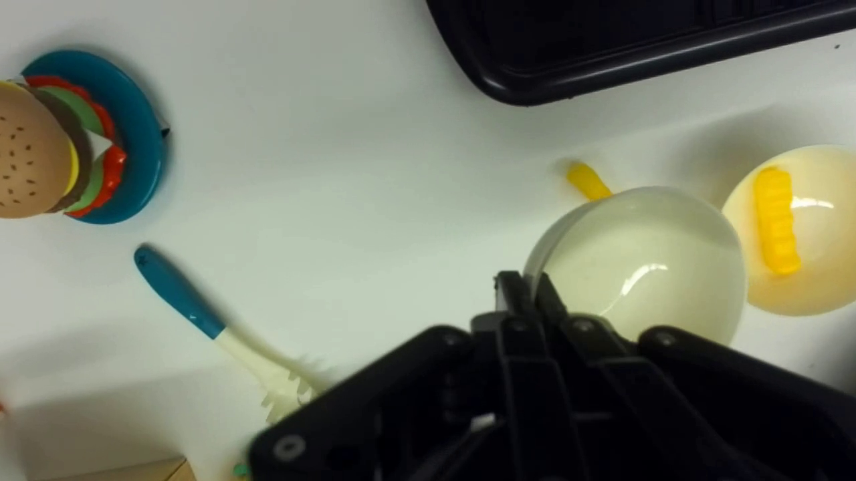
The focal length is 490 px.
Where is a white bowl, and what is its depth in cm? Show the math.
Position in the image: (806, 292)
Endpoints: (789, 151), (789, 314)
Size in pixels = 314 − 151 = 163 px
True size ≈ 7.8 cm
Distance = focal length × true size / size in pixels = 490 × 7.8 / 163 = 23.4 cm
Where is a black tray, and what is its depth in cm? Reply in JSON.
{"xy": [542, 51], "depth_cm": 25.0}
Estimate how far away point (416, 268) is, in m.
0.295
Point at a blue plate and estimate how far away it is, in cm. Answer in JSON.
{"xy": [81, 67], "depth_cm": 27.5}
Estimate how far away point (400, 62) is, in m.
0.263
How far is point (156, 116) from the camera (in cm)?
28.7
